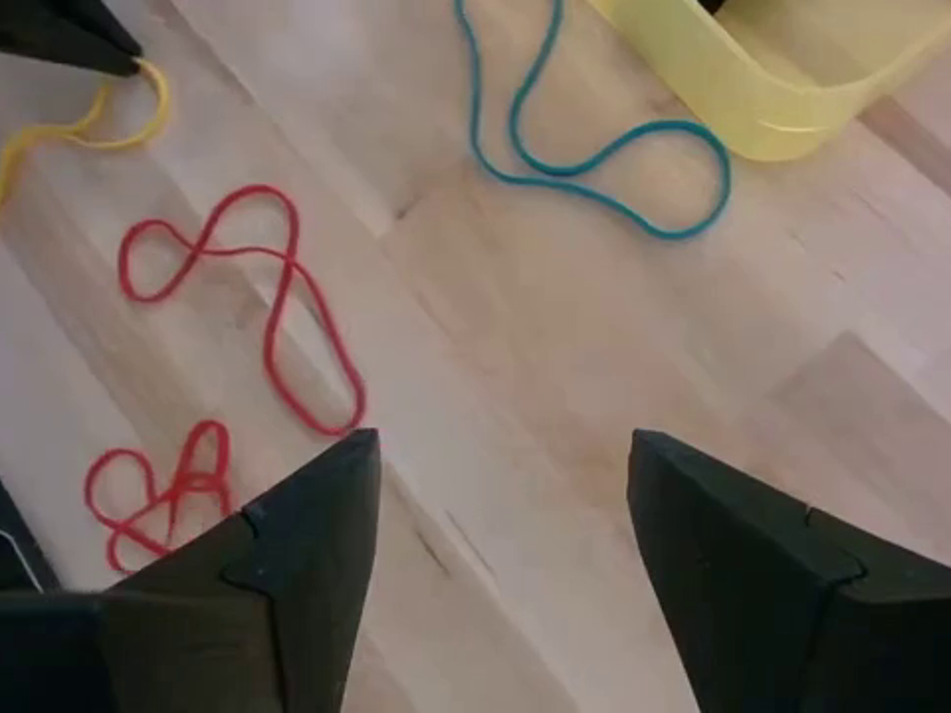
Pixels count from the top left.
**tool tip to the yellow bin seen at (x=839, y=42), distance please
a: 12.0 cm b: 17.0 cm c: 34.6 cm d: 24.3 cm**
b

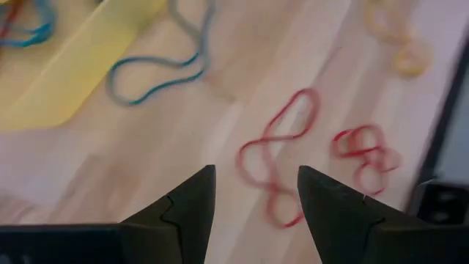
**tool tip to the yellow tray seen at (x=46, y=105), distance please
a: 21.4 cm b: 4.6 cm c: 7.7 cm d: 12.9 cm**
d

